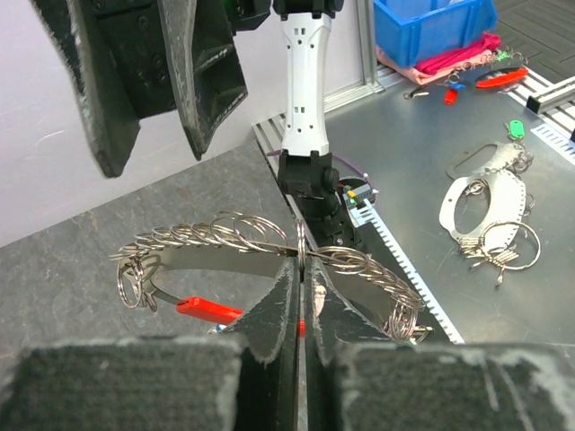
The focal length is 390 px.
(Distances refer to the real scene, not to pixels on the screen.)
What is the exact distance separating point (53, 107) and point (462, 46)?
0.85m

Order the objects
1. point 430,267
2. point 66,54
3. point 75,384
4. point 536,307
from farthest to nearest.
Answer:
point 430,267 > point 536,307 > point 66,54 > point 75,384

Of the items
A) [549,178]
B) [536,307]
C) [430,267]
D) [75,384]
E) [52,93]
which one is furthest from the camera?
[52,93]

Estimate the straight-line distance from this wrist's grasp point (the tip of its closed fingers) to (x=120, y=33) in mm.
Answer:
139

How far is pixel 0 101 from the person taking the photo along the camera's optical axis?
69.3cm

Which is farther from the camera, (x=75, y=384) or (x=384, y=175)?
(x=384, y=175)

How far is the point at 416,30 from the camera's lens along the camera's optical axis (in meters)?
0.78

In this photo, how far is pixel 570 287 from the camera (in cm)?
51.2

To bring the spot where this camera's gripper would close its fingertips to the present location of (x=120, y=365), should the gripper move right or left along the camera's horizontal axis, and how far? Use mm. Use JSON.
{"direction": "left", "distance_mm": 20}

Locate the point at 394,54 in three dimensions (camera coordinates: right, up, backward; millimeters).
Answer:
(239, 358, -848)

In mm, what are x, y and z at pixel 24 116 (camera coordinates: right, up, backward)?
(-475, 180, -722)

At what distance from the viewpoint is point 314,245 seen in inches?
26.16

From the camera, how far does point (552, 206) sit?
594 mm

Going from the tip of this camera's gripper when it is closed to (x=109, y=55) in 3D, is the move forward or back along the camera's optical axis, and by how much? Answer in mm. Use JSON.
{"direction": "forward", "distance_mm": 31}

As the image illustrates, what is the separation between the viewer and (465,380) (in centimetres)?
3.1

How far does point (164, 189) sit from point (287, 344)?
0.81 metres

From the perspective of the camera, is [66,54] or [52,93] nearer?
[66,54]

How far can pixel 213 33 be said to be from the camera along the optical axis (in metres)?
0.19

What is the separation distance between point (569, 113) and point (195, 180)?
29.50 inches

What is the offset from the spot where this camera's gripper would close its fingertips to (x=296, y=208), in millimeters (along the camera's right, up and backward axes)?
(12, 31, -570)

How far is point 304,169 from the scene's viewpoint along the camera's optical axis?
57.8 cm

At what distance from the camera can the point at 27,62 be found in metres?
0.66

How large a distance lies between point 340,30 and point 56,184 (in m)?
0.68

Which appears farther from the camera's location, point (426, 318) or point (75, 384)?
point (426, 318)

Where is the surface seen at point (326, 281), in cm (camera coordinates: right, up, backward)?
(1.2, -2.0, -11.6)

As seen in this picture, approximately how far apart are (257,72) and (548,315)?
67.2 cm

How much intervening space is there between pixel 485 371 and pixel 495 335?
1.829 feet
